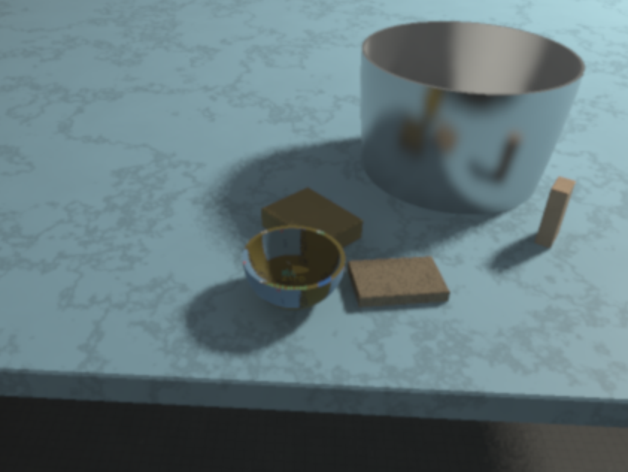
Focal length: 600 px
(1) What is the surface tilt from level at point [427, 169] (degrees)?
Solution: 84°
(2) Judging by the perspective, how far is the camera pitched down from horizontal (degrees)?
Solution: 36°
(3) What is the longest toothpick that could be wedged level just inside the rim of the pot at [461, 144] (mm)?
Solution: 208 mm
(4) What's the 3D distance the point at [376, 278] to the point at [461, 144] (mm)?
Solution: 152 mm
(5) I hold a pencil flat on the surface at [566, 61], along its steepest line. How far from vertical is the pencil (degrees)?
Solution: 2°
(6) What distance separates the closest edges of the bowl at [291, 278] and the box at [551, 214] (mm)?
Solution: 196 mm
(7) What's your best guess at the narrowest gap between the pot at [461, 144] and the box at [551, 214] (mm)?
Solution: 32 mm
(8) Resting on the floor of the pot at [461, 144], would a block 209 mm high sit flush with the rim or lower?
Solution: no
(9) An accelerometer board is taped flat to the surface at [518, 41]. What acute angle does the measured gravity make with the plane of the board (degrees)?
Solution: 2°
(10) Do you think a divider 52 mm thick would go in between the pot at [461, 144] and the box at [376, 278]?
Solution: yes
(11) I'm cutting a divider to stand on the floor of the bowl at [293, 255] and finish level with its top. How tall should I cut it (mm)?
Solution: 36 mm
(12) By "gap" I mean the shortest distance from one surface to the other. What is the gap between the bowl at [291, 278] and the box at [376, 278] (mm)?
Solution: 17 mm
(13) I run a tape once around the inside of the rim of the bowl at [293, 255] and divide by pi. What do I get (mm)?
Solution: 75 mm
